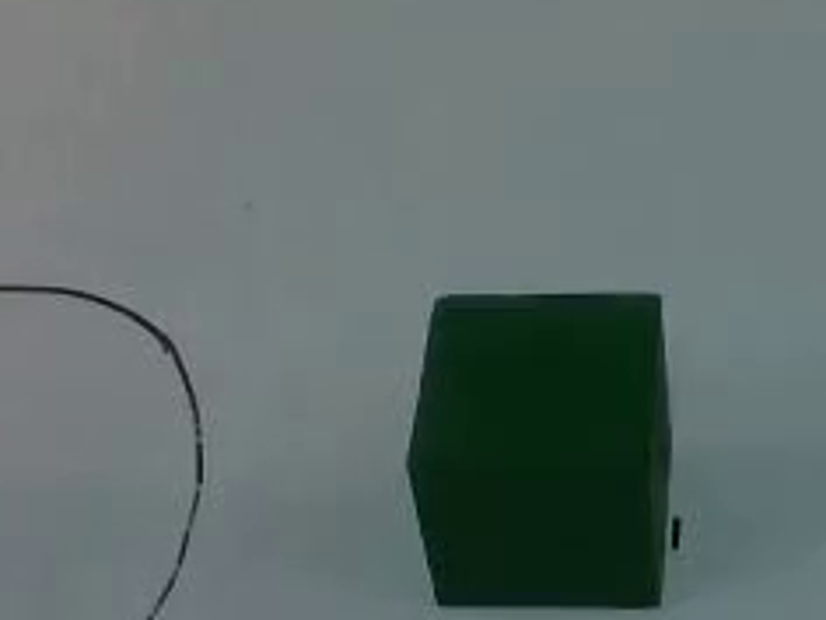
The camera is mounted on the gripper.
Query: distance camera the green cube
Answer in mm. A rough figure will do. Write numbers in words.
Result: four hundred twenty-two millimetres
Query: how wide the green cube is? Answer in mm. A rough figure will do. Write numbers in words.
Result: fifty-two millimetres
